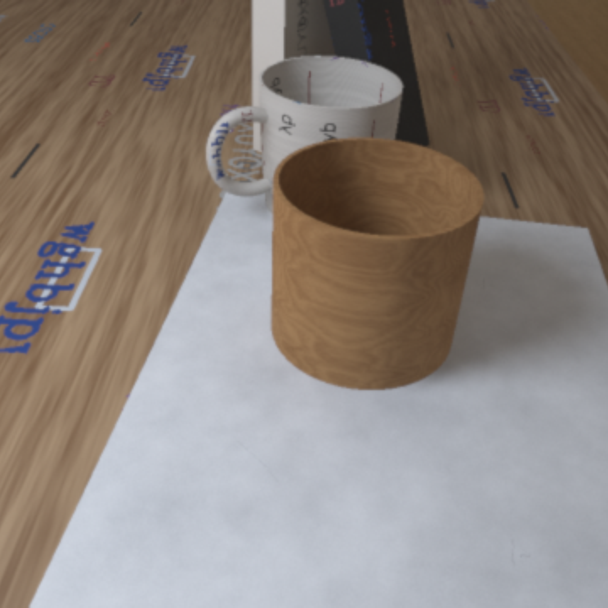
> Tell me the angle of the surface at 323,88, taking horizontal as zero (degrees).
88
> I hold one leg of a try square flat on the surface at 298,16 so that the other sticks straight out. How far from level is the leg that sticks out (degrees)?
0
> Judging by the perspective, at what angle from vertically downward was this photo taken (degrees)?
52
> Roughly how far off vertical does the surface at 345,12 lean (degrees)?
0
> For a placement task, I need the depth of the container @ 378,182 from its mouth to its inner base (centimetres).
9
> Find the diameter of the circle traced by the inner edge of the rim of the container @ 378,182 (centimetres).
10
